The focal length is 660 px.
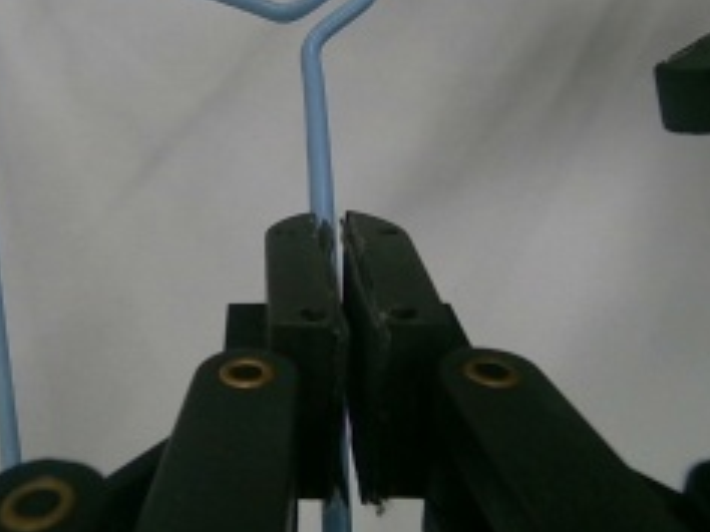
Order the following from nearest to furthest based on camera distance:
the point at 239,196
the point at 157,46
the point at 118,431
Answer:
1. the point at 118,431
2. the point at 239,196
3. the point at 157,46

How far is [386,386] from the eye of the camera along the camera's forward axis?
0.232 ft

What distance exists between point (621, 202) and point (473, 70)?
0.070 m

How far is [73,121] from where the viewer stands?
221 mm

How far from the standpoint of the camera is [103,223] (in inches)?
8.09

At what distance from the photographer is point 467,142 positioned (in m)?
0.233

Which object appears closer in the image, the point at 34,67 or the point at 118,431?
the point at 118,431

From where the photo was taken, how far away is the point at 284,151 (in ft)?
0.737

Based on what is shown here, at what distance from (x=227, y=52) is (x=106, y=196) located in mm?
75

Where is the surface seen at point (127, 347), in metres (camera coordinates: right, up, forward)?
(-0.068, -0.024, 0.189)

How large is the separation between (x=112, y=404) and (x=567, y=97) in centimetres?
18.8

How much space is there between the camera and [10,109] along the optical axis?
0.724 feet

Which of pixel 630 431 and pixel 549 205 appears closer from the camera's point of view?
pixel 630 431

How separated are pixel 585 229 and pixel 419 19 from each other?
0.340ft

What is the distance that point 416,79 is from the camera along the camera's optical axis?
243 mm

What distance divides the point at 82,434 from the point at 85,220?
69 mm

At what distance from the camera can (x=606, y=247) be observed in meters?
0.220

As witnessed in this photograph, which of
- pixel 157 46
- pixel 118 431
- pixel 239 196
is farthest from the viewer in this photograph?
pixel 157 46

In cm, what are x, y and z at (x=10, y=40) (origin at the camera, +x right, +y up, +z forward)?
(-13.4, 8.8, 23.5)

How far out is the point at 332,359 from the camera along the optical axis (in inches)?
2.75

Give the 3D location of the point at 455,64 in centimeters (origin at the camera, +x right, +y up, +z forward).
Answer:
(3.7, 7.6, 24.8)

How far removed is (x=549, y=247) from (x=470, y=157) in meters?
0.040

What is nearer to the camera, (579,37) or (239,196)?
(239,196)
